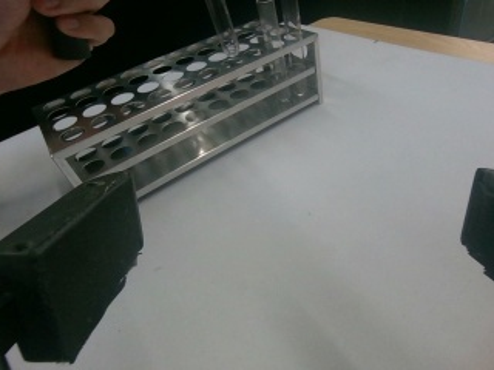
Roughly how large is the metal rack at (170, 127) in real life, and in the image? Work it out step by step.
Physical span: about 24.0 cm
Edge pixels: (57, 164), (318, 59)
Span in the image = sqrt((318 - 57)^2 + (164 - 59)^2) = 281 px
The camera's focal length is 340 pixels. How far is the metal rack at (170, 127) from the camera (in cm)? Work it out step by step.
Distance from the camera = focal length * physical span / span in the image = 340 * 24.0 / 281 = 29.0 cm
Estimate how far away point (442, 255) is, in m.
0.203
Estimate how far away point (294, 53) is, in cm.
33.9
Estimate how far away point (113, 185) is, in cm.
7.9
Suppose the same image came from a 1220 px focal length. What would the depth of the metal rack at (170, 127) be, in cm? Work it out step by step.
Distance from the camera = focal length * physical span / span in the image = 1220 * 24.0 / 281 = 104.2 cm
